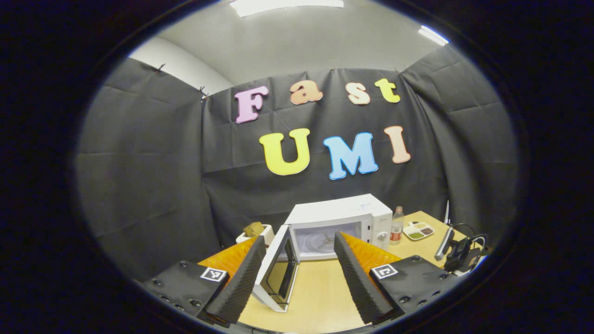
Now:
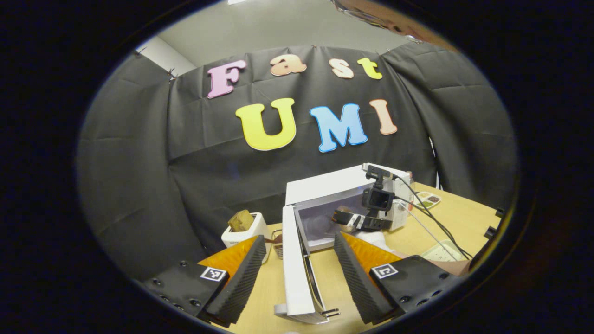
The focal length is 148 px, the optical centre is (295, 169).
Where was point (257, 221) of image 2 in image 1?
[266, 231]
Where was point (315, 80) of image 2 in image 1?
[331, 109]
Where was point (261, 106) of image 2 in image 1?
[280, 136]
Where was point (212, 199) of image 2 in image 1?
[235, 209]
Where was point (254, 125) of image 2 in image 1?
[274, 153]
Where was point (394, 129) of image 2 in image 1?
[407, 157]
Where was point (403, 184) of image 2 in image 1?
[384, 220]
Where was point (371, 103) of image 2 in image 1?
[386, 130]
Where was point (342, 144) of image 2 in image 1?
[352, 172]
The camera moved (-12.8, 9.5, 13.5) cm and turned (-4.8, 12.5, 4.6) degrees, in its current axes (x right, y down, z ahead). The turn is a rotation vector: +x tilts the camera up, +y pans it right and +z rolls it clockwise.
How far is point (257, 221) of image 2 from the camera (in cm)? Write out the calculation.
Same point in image 1: (266, 231)
Lens distortion: too large to triangulate
Depth ≈ 55.3 cm
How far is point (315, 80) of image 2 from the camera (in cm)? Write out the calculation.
Same point in image 1: (331, 109)
Lens distortion: too large to triangulate
Depth ≈ 84.6 cm
